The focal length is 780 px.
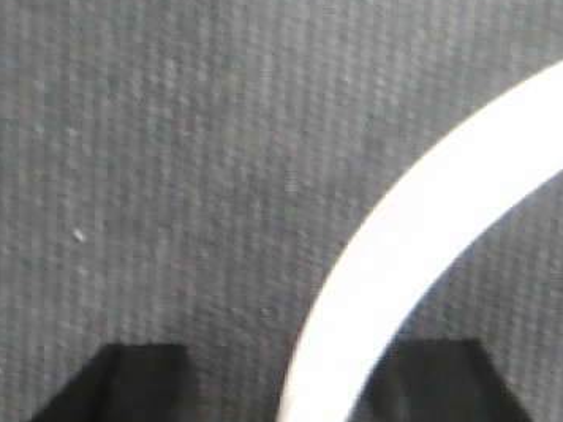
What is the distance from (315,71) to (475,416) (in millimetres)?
53

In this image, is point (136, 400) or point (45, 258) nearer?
point (136, 400)

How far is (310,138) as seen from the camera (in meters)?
0.116

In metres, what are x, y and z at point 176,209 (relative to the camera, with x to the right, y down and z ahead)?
(-0.016, 0.000, 0.119)

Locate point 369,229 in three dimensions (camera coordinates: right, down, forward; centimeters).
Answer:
(1.2, 0.3, 10.9)

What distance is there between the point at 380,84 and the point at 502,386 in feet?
0.151

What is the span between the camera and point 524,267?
0.121 m

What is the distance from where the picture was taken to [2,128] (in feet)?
0.382

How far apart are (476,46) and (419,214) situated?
2.7 centimetres

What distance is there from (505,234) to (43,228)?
0.231 ft

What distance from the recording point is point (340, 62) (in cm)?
11.4

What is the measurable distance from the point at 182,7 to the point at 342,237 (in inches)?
1.66

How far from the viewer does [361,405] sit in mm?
126

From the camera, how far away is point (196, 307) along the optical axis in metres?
0.122

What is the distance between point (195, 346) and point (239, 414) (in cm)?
1.4

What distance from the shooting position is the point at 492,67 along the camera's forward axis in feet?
0.375

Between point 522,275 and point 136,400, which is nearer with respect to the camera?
point 136,400

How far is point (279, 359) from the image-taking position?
4.91 inches

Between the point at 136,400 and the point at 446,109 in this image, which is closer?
the point at 136,400

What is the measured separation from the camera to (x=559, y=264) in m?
0.121

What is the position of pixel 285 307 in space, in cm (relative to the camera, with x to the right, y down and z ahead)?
(0.1, 1.5, 12.3)
